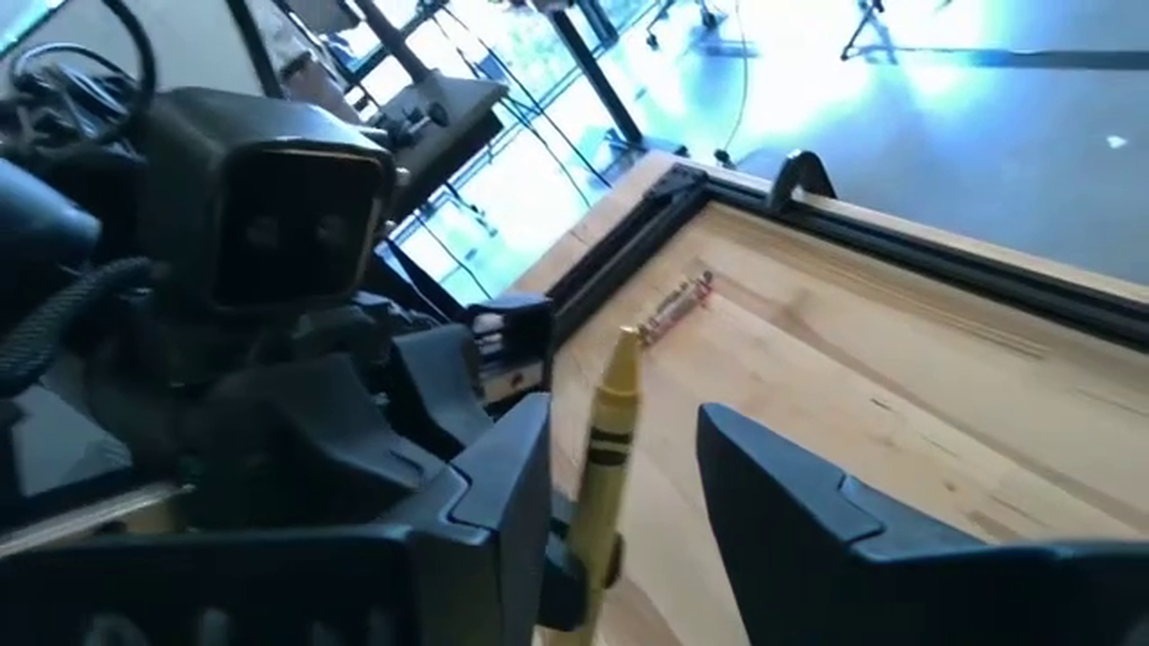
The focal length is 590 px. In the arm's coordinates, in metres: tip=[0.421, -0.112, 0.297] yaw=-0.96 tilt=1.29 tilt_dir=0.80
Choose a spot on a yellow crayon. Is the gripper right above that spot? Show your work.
Yellow crayon: pixel (616, 393)
Going straight down, the gripper lands at: (641, 422)
Gap right in the image ≈ 0.001 m
Gap up in the image ≈ -0.002 m
Image right, in the arm's axes = (cos(yaw), sin(yaw)) = (cos(-0.96), sin(-0.96)) = (0.574, -0.819)
Image up, in the arm's axes = (-sin(yaw), cos(yaw)) = (0.819, 0.574)
Move = gap right × image right + gap up × image up = 0.001 × (0.574, -0.819) + (-0.002) × (0.819, 0.574) = (-0.001, -0.002) m
Target = tip + move = (0.421, -0.112) + (-0.001, -0.002) = (0.420, -0.114) m
Distance to move = √((-0.001)² + (-0.002)²) = 0.002 m
Lined up (within 0.02 m)? 0.002 < 0.02, so yes
